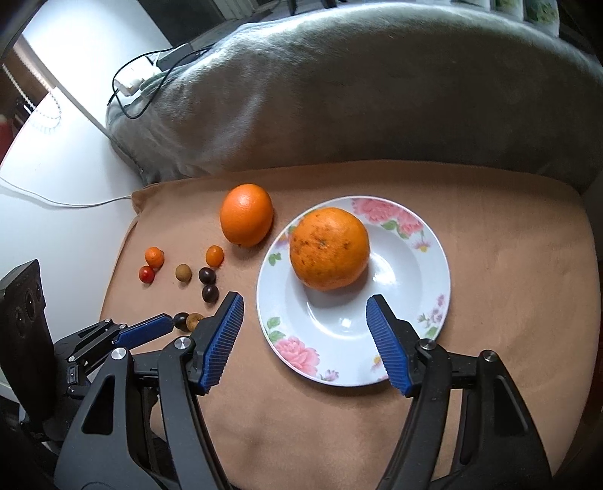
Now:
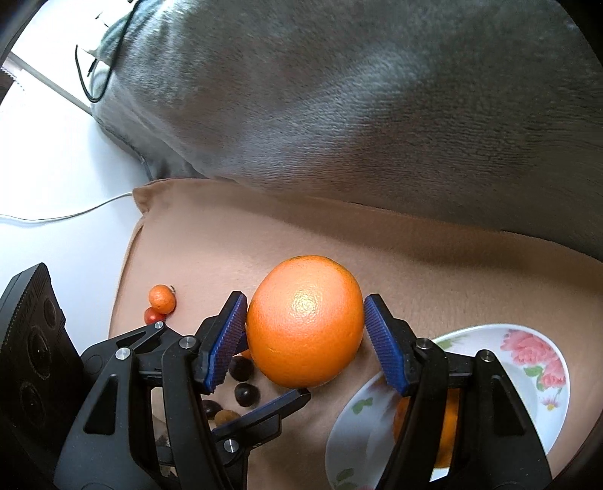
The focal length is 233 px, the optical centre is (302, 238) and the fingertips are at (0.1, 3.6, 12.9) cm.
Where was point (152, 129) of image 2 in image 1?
[159, 141]
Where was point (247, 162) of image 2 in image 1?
[214, 151]
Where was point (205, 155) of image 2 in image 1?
[192, 153]
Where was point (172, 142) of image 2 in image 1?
[172, 148]
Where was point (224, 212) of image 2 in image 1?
[200, 195]
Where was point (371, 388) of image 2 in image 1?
[277, 245]
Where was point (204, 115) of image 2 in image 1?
[196, 129]
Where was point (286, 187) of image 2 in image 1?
[234, 161]
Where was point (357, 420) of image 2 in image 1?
[274, 271]
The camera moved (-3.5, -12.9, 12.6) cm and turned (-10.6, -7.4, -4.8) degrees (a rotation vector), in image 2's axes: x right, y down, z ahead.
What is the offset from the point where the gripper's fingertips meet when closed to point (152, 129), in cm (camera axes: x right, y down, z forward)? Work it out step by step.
In image 1: (159, 141)
Lens distortion: too large to triangulate
Depth ≈ 18.0 cm
Right of the camera ≈ -15.3 cm
Down from the camera ≈ -11.0 cm
From the fingertips = (right, down, depth) − fingertips = (-15.3, -11.0, 18.0) − (0.1, 3.6, 12.9) = (-15.4, -14.6, 5.1) cm
Between the fingers? no
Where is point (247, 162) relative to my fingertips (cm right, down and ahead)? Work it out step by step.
In image 1: (214, 151)
Lens distortion: too large to triangulate
Depth ≈ 14.9 cm
Right of the camera ≈ -3.8 cm
Down from the camera ≈ -5.2 cm
From the fingertips = (right, down, depth) − fingertips = (-3.8, -5.2, 14.9) − (0.1, 3.6, 12.9) = (-3.9, -8.8, 2.0) cm
Between the fingers? no
